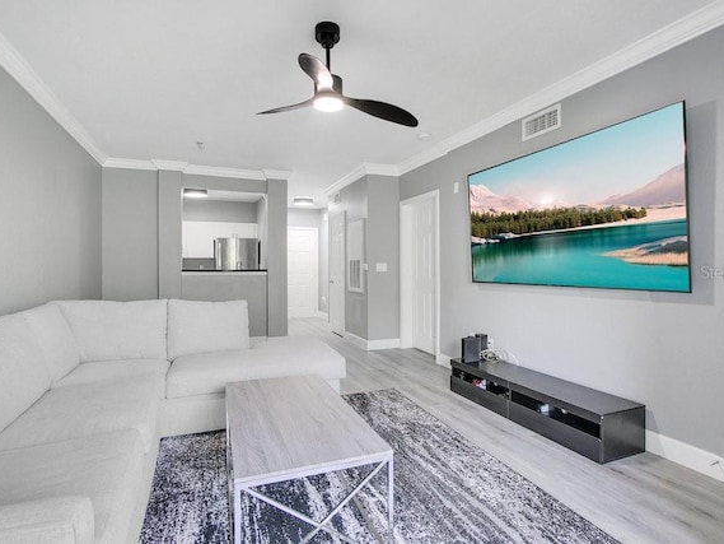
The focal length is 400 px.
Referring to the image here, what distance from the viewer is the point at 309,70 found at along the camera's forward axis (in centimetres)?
221

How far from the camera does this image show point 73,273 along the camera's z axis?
4.16m

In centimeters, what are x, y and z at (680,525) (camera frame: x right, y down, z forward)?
(147, 117, 181)

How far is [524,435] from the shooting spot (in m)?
2.79

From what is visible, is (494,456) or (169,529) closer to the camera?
(169,529)

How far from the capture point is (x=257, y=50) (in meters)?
2.66

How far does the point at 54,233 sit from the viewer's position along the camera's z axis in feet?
11.8

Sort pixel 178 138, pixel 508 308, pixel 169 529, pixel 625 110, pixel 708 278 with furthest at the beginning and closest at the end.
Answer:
pixel 178 138
pixel 508 308
pixel 625 110
pixel 708 278
pixel 169 529

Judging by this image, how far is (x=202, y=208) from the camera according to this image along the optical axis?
775 cm

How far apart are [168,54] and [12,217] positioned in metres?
1.57

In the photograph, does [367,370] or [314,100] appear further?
[367,370]

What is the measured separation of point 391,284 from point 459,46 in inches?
140

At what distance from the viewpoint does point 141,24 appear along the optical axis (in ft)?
7.85

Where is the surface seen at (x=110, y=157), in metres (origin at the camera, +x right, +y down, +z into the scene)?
(-3.25, -1.48, 5.22)

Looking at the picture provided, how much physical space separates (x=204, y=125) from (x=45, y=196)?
1507mm

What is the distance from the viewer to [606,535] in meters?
1.74

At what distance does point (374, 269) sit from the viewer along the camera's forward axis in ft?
18.6

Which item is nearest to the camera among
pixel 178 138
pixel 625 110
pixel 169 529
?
pixel 169 529

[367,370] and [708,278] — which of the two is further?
[367,370]

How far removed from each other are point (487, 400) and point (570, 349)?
770mm

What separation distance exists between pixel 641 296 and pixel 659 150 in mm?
909

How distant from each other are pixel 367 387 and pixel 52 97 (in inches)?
147

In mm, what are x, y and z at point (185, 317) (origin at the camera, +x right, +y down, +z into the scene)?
(-1488, 386, 3394)
